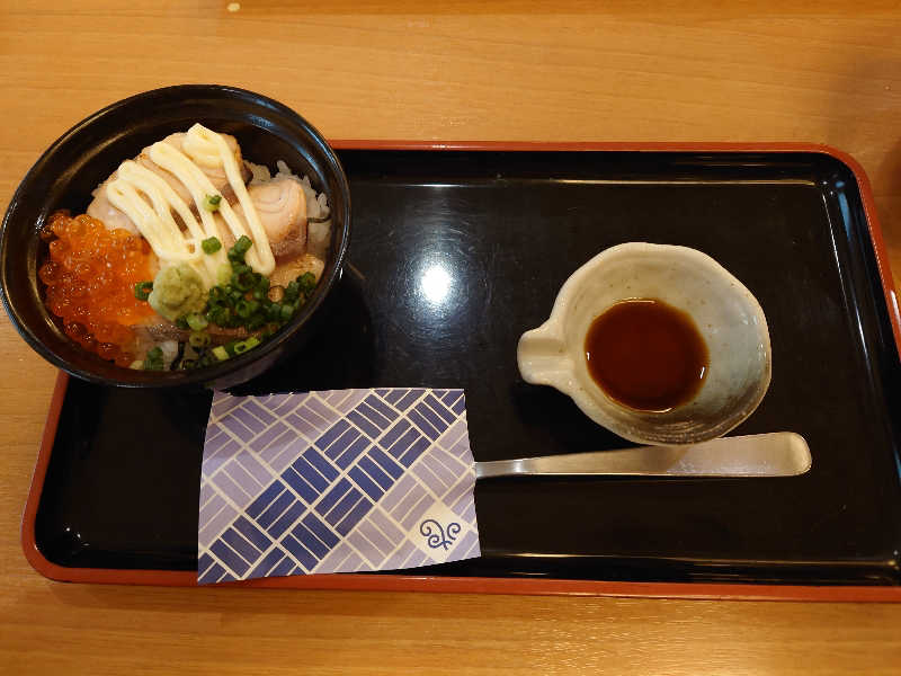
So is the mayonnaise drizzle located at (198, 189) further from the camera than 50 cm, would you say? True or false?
False
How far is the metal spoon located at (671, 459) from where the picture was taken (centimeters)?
23.0 cm, roughly.
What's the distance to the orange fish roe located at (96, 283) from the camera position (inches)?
Roughly 9.2 in from the viewpoint.
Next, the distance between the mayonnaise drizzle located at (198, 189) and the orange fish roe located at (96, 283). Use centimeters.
Close to 4.5 cm.
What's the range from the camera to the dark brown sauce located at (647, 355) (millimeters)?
It's about 247 mm away.
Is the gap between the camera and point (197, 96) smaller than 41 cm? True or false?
True
